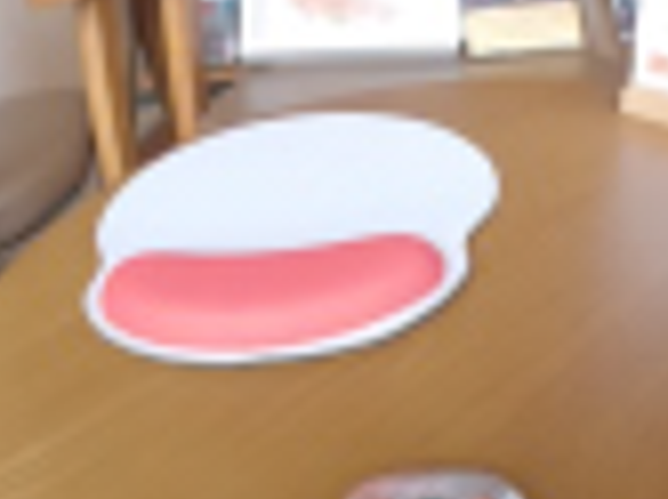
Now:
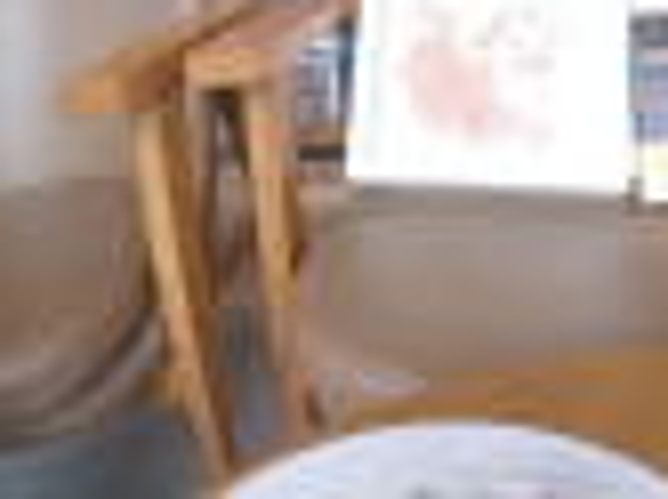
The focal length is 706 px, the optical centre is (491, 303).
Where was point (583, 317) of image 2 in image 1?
hidden
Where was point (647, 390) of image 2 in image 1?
[431, 98]
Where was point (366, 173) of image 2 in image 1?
[254, 47]
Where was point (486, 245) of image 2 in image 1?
[345, 85]
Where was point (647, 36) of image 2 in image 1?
out of view
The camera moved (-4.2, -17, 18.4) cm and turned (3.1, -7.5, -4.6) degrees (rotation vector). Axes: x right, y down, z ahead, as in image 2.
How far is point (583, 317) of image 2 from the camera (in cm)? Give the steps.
Match in image 1: hidden, so can't triangulate
Estimated depth ≈ 54.5 cm
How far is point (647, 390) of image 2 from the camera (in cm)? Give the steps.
Match in image 1: (431, 98)
Lens distortion: too large to triangulate
Estimated depth ≈ 34.0 cm
